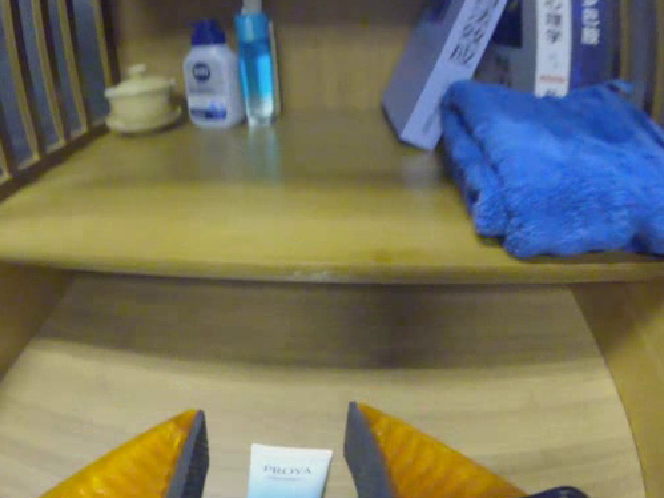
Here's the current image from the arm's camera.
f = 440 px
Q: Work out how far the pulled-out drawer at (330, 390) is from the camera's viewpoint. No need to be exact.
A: Approximately 284 mm
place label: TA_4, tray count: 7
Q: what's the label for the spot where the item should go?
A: TA_4
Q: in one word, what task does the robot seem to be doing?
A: grasping
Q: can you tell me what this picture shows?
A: a gripper with orange fingers is reaching toward a white and light blue proya tube on a wooden surface, below a shelf holding a lidded pot, bottles, books and a blue towel.
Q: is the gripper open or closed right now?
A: it's open
